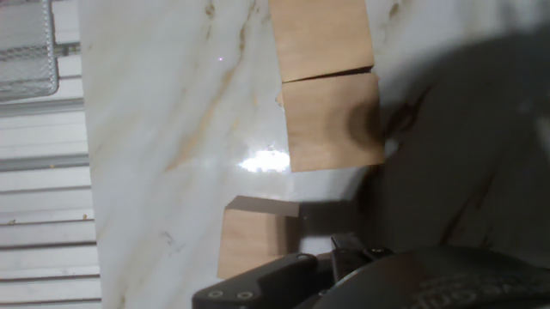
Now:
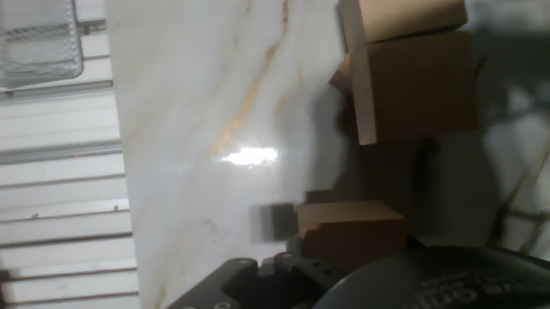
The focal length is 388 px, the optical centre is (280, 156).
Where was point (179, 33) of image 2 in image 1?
[144, 57]
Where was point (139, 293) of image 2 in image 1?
[101, 300]
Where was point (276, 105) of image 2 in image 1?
[231, 125]
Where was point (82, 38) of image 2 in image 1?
[59, 59]
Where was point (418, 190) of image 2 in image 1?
[365, 210]
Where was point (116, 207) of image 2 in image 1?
[85, 216]
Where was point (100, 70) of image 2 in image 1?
[72, 89]
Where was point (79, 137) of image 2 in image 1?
[52, 151]
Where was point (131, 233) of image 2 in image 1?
[96, 242]
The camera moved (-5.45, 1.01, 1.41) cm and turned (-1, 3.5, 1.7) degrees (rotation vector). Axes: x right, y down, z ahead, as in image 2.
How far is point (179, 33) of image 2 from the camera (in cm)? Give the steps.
Match in image 1: (144, 57)
Lens distortion: small
Corrected for the turn = (144, 57) rotated by (1, -3.5, -1.7) degrees = (113, 52)
Disparity in x = 113 - 179 = -66 px
Pixels from centre = 113 - 280 = -167 px
Depth = (focal length · move right - pixels from centre · move ahead) / disparity = (388 · (-5.45) - (-167) · 1.41) / (-66) = (-2114.6 - (-235.47)) / (-66) = -1879.13 / (-66) = 28.5 cm
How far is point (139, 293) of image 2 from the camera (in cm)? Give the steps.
Match in image 1: (101, 300)
Lens distortion: small
Corrected for the turn = (101, 300) rotated by (1, -3.5, -1.7) degrees = (77, 302)
Disparity in x = 77 - 139 = -62 px
Pixels from centre = 77 - 280 = -203 px
Depth = (focal length · move right - pixels from centre · move ahead) / disparity = (388 · (-5.45) - (-203) · 1.41) / (-62) = (-2114.6 - (-286.23)) / (-62) = -1828.37 / (-62) = 29.5 cm
